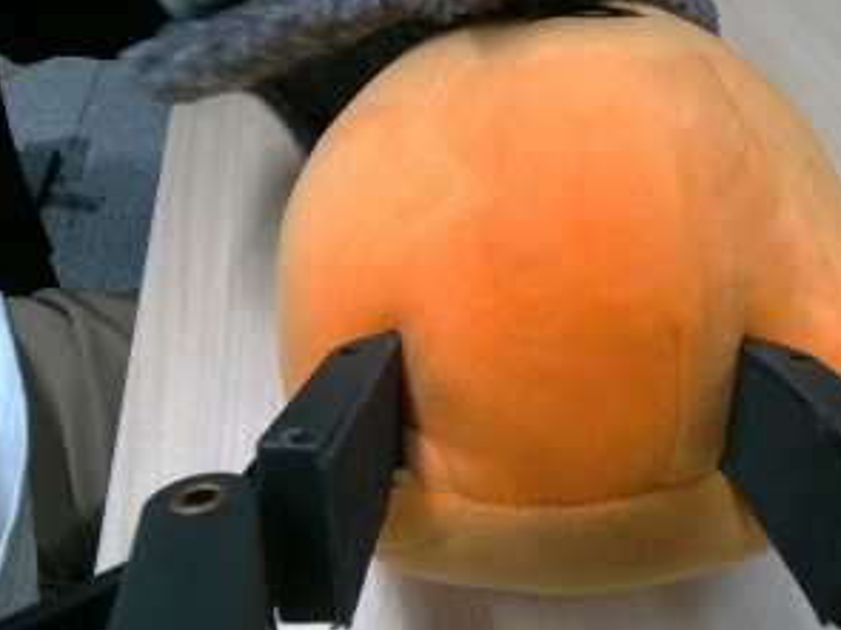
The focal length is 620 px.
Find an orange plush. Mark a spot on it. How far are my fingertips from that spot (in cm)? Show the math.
Where the fingertips would meet: pixel (553, 369), depth ~ 11.2 cm
Orange plush: pixel (574, 212), depth ~ 8.8 cm
Ahead = object depth - fingertip depth = 8.8 - 11.2 = -2.4 cm
Right of the fingertips ~ 0.1 cm
Down from the fingertips ~ -2.4 cm
Total distance = sqrt(ahead**2 + right**2 + down**2) = sqrt((-2.4)**2 + 0.1**2 + (-2.4)**2) = 3.4 cm
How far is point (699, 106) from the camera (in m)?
0.092
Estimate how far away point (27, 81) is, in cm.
138.2
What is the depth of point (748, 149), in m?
0.093
